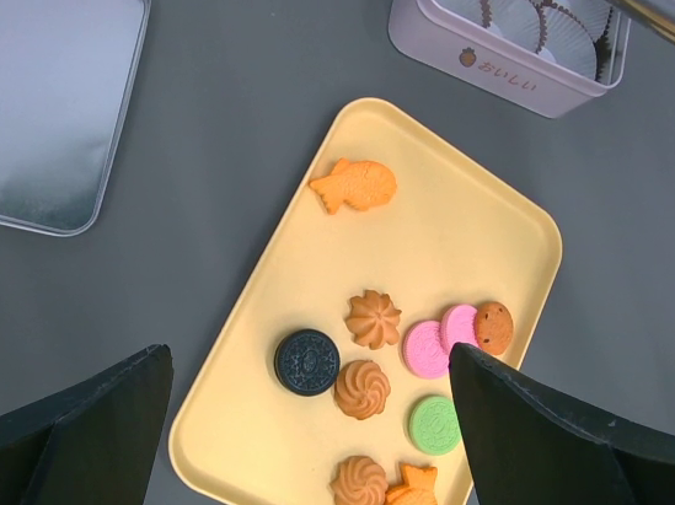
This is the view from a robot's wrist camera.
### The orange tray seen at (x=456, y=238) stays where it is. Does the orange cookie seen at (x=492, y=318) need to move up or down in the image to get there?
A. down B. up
B. up

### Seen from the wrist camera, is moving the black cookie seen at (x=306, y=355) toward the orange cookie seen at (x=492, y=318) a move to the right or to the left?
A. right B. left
A. right

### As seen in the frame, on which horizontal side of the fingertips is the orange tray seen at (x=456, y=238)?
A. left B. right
B. right

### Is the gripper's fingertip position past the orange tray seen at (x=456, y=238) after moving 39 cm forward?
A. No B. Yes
B. Yes

